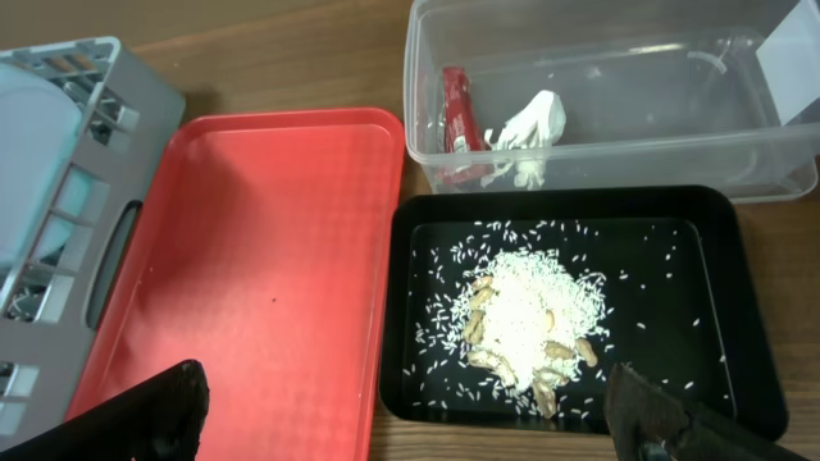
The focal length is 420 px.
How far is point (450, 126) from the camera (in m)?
0.42
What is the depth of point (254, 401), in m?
0.37
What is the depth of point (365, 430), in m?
0.33
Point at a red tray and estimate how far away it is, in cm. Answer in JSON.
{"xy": [249, 293], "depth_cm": 41.3}
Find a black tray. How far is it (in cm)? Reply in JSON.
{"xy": [638, 222], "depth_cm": 36.3}
